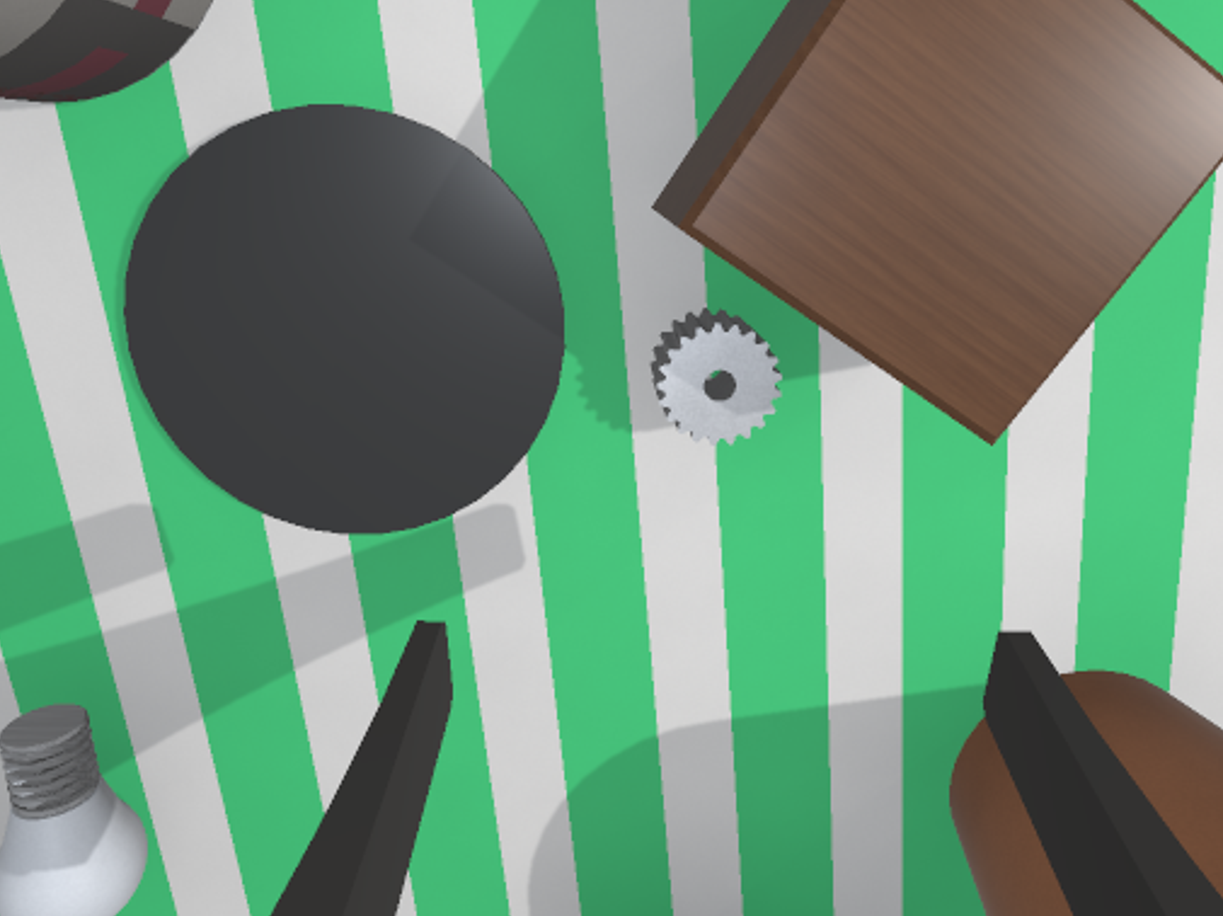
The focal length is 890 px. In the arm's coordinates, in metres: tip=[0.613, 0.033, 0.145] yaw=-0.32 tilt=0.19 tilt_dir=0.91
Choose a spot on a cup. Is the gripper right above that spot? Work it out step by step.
Cup: pixel (1199, 805)
Where the gripper would land: (667, 467)
Error right in the image ≈ 0.091 m
Error up in the image ≈ -0.047 m
Image right, in the arm's axes = (cos(yaw), sin(yaw)) = (cos(-0.32), sin(-0.32)) = (0.949, -0.315)
Image up, in the arm's axes = (-sin(yaw), cos(yaw)) = (0.315, 0.949)
Move = error right · image right + error up · image up = 0.091 · (0.949, -0.315) + (-0.047) · (0.315, 0.949) = (0.072, -0.073) m
New position = tip + move = (0.613, 0.033) + (0.072, -0.073) = (0.685, -0.040) m
Length of the move = √(0.072² + (-0.073)²) = 0.103 m
Lined up (within 0.02 m)? 0.103 ≥ 0.02, so no
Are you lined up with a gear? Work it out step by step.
Gear: pixel (722, 391)
Where the gripper would land: (667, 467)
Error right in the image ≈ 0.009 m
Error up in the image ≈ 0.020 m
Image right, in the arm's axes = (cos(yaw), sin(yaw)) = (cos(-0.32), sin(-0.32)) = (0.949, -0.315)
Image up, in the arm's axes = (-sin(yaw), cos(yaw)) = (0.315, 0.949)
Move = error right · image right + error up · image up = 0.009 · (0.949, -0.315) + 0.020 · (0.315, 0.949) = (0.015, 0.016) m
New position = tip + move = (0.613, 0.033) + (0.015, 0.016) = (0.628, 0.049) m
Length of the move = √(0.015² + 0.016²) = 0.022 m
Lined up (within 0.02 m)? 0.022 ≥ 0.02, so no
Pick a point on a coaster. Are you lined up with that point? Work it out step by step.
Coaster: pixel (345, 318)
Where the gripper would land: (667, 467)
Error right in the image ≈ -0.067 m
Error up in the image ≈ 0.033 m
Image right, in the arm's axes = (cos(yaw), sin(yaw)) = (cos(-0.32), sin(-0.32)) = (0.949, -0.315)
Image up, in the arm's axes = (-sin(yaw), cos(yaw)) = (0.315, 0.949)
Move = error right · image right + error up · image up = -0.067 · (0.949, -0.315) + 0.033 · (0.315, 0.949) = (-0.053, 0.052) m
New position = tip + move = (0.613, 0.033) + (-0.053, 0.052) = (0.560, 0.085) m
Length of the move = √((-0.053)² + 0.052²) = 0.074 m
Lined up (within 0.02 m)? 0.074 ≥ 0.02, so no
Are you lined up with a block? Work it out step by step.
Block: pixel (955, 144)
Where the gripper would land: (667, 467)
Error right in the image ≈ 0.033 m
Error up in the image ≈ 0.067 m
Image right, in the arm's axes = (cos(yaw), sin(yaw)) = (cos(-0.32), sin(-0.32)) = (0.949, -0.315)
Image up, in the arm's axes = (-sin(yaw), cos(yaw)) = (0.315, 0.949)
Move = error right · image right + error up · image up = 0.033 · (0.949, -0.315) + 0.067 · (0.315, 0.949) = (0.052, 0.053) m
New position = tip + move = (0.613, 0.033) + (0.052, 0.053) = (0.665, 0.086) m
Length of the move = √(0.052² + 0.053²) = 0.074 m
Lined up (within 0.02 m)? 0.074 ≥ 0.02, so no
